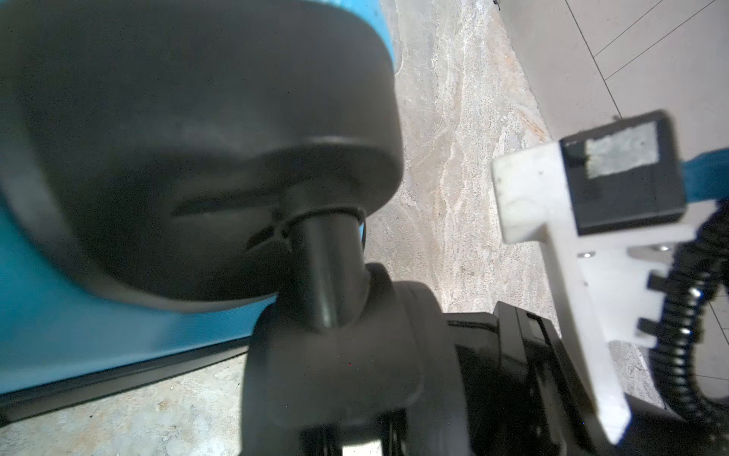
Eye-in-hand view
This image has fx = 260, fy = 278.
Query: How far off is the surface at (614,62) from whoever took this picture (centimeters)? Roughly is fine. Tell me briefly.
Result: 39 cm, roughly.
Query: What depth would a depth sensor at the camera report for the surface at (590,158) (centimeters)? Roughly is fine. Tell me briefly.
Result: About 8 cm from the camera.
Query: Guess how far the surface at (462,183) is from the lens. Answer in centimeters. Roughly is fine. Tell me briefly.
Result: I'd say 32 cm.
Query: Tell me the distance between the camera and the surface at (445,180). Answer in centimeters. Roughly is fine. Tell me briefly.
Result: Roughly 32 cm from the viewpoint.
